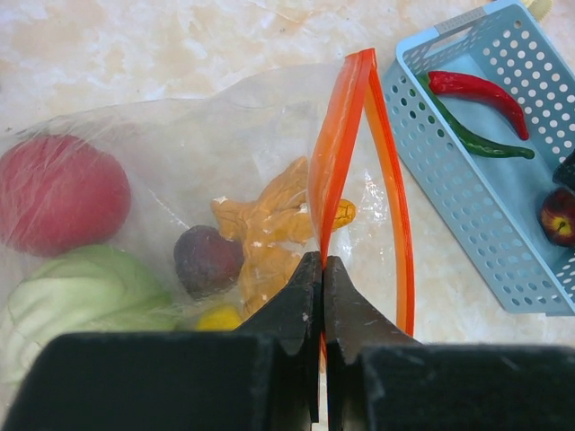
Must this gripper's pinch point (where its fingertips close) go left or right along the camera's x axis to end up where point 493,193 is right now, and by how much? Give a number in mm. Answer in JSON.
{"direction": "right", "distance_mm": 164}

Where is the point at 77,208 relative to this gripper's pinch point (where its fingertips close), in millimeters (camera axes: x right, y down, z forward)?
(-141, -23, 100)

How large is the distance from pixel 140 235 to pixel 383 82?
258 mm

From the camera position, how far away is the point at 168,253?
0.29 metres

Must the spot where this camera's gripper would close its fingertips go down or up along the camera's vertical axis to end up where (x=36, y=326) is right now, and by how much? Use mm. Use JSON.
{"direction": "down", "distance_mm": 35}

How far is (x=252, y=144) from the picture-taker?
358mm

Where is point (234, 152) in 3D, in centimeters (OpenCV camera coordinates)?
(-4.7, -5.6, 35.1)

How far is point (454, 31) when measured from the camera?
0.37 m

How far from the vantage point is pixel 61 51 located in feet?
1.11

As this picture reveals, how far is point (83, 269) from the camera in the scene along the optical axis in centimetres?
21.3

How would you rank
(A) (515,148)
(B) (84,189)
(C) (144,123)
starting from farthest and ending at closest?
(A) (515,148) → (C) (144,123) → (B) (84,189)

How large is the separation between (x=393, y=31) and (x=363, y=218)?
247 millimetres

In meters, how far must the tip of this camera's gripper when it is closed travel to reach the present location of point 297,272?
0.03

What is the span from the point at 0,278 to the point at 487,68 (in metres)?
0.54

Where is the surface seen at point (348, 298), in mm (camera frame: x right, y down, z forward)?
(16, 21, 98)

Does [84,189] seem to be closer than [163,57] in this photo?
Yes

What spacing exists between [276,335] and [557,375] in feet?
0.17

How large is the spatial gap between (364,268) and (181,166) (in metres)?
0.18

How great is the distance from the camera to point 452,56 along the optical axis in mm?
447

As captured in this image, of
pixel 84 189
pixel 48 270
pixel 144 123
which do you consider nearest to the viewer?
pixel 48 270

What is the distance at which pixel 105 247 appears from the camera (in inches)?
9.60

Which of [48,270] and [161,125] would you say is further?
[161,125]

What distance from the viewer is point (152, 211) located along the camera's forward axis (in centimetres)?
31.2

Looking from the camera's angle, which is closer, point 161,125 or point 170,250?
point 170,250

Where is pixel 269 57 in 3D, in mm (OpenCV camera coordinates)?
(-18, -160, 395)

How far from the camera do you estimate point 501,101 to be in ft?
1.45

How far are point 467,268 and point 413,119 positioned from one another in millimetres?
163
